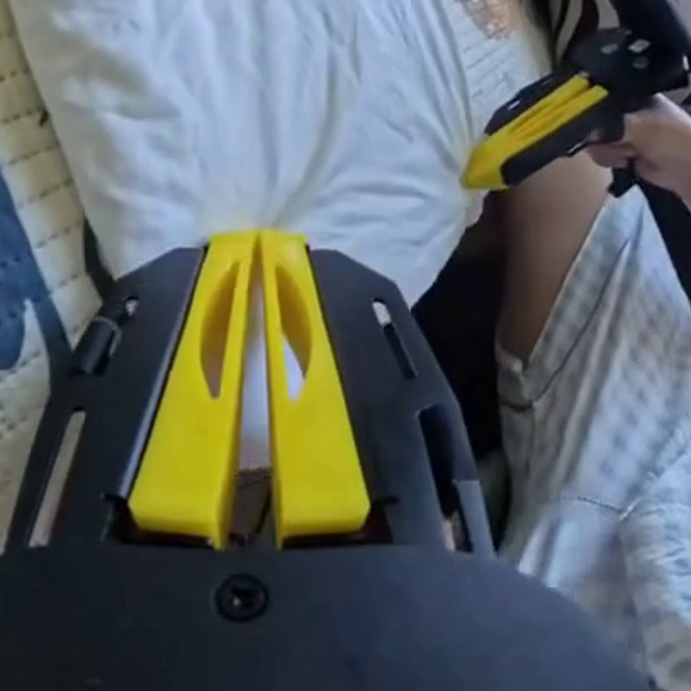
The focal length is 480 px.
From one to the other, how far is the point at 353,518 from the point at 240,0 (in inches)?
7.48

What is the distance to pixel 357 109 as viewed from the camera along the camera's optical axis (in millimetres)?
216

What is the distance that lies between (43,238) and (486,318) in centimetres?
46.2

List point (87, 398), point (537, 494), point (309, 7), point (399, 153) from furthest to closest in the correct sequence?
point (537, 494), point (399, 153), point (309, 7), point (87, 398)

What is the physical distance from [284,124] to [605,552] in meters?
0.270

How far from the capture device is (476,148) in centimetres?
30.9

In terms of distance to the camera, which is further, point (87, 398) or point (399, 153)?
point (399, 153)

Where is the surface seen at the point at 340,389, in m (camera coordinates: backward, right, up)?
(-0.084, -0.001, -0.008)

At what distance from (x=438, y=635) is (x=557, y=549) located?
0.765 feet

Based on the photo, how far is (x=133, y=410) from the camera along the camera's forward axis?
0.075m

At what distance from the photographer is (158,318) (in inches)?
3.54

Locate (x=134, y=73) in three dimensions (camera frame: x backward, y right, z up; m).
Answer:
(-0.120, -0.064, 0.082)

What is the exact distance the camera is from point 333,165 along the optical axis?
20.7 centimetres

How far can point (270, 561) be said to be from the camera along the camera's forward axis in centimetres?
5.7

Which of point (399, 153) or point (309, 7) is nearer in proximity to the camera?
point (309, 7)

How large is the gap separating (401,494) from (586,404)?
292 mm

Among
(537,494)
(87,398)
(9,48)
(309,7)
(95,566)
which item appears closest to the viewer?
(95,566)

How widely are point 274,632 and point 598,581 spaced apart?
0.239m

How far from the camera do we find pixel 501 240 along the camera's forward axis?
515mm

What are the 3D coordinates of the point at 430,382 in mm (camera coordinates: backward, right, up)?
(-87, 15, -7)

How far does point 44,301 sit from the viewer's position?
0.120 m

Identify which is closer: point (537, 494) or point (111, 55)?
point (111, 55)

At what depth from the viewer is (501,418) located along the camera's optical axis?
41.0cm
